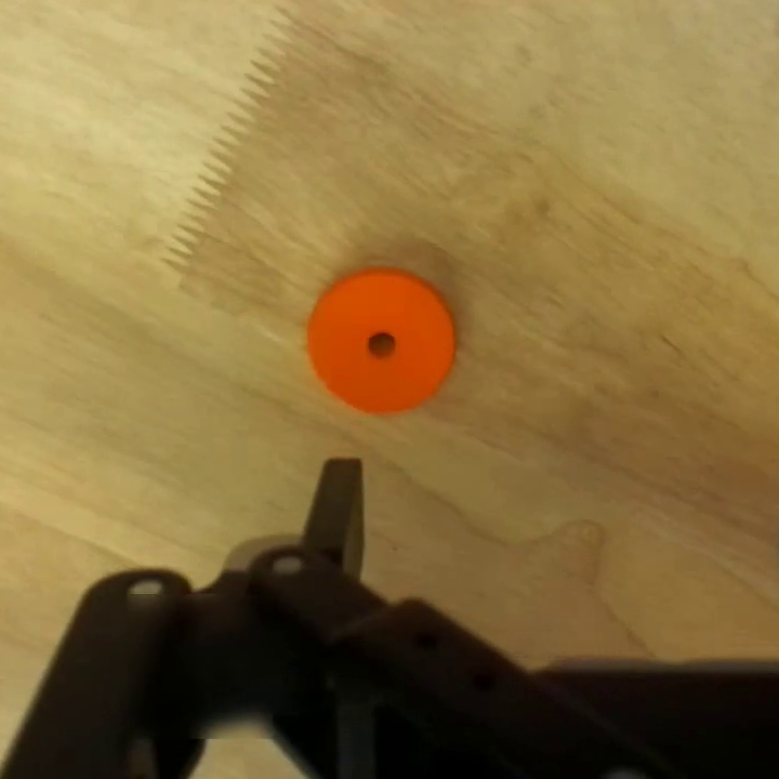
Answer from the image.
the disc shown whole at column 382, row 378 measured width = 3.6 cm.
distance camera to the disc shown whole at column 382, row 378 = 19.7 cm.
